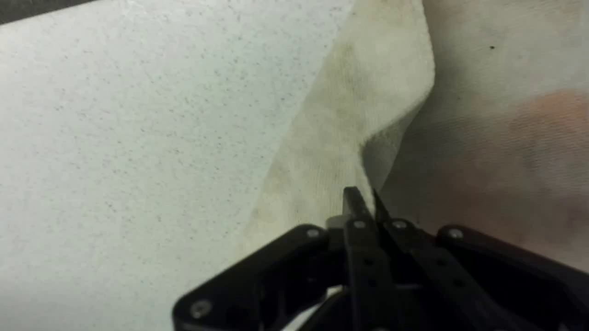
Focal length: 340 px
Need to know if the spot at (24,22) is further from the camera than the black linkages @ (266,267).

yes

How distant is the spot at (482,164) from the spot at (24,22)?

~36.1 cm

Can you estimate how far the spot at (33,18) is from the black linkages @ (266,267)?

~29.9 cm

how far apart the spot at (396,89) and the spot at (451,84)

~5.2 cm

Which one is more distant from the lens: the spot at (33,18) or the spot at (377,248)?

the spot at (33,18)

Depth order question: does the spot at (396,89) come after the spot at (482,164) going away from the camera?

no

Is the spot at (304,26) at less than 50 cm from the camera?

yes

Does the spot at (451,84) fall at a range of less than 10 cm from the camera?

no

